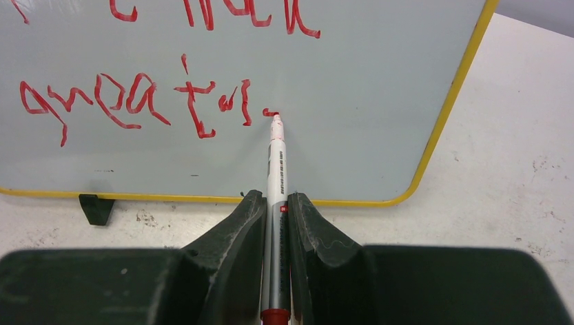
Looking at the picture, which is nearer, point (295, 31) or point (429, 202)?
point (295, 31)

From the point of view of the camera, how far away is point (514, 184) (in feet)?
0.94

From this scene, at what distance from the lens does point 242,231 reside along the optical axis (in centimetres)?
8.9

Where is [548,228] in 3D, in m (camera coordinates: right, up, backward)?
(0.232, -0.059, -0.265)

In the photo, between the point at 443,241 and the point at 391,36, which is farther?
the point at 443,241

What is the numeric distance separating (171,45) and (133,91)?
0.142 feet

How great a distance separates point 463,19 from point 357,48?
0.05 metres

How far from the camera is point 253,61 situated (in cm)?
17.0

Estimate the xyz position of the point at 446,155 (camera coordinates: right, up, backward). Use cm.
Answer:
(16.1, 0.7, -30.1)

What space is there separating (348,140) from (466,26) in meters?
0.09

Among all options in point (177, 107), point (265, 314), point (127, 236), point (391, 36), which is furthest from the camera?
point (127, 236)

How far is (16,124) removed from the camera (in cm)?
20.3

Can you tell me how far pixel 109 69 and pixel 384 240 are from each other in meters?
0.24

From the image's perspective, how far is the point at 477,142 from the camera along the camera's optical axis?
1.019ft

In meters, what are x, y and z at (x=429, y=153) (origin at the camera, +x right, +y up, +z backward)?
(0.099, 0.006, -0.208)

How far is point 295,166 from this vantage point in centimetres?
22.1

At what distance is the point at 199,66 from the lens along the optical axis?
0.569 ft

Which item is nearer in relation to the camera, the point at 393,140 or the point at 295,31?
the point at 295,31

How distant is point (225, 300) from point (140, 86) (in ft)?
0.56

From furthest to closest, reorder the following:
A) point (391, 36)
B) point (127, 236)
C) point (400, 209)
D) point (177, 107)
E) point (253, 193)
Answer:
1. point (400, 209)
2. point (127, 236)
3. point (177, 107)
4. point (391, 36)
5. point (253, 193)

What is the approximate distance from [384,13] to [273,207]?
11.2cm

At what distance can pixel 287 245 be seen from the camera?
0.372 ft

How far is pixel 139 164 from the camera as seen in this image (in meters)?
0.23
